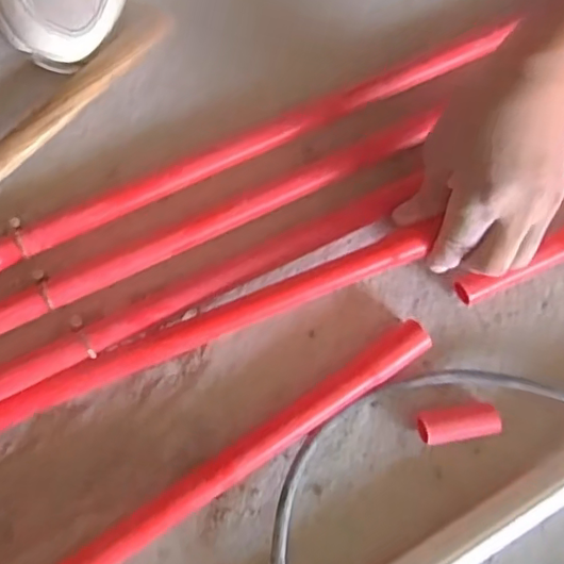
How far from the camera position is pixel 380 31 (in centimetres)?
49.4

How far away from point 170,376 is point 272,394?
7.3cm

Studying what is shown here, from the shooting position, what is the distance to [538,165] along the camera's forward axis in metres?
0.375

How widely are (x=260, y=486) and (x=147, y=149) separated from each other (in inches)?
10.04

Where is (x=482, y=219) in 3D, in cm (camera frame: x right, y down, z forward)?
(11.9, -4.1, 38.8)

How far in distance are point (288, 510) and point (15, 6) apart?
0.399 meters

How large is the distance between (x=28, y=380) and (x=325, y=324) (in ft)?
0.684

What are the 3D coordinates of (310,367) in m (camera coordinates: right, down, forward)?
(0.016, 0.057, 0.454)

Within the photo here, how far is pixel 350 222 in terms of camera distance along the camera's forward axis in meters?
0.455

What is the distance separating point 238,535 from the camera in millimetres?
428

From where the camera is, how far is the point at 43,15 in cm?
41.6

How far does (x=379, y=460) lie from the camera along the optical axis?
1.461ft

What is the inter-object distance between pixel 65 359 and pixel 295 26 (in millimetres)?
316

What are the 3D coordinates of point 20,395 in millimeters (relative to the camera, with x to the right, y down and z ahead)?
(-178, 74, 411)

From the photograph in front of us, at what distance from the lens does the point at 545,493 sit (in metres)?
0.434

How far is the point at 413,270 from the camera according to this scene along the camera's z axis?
18.31 inches

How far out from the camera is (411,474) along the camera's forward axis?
44.8cm

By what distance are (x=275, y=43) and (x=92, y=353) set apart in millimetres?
282
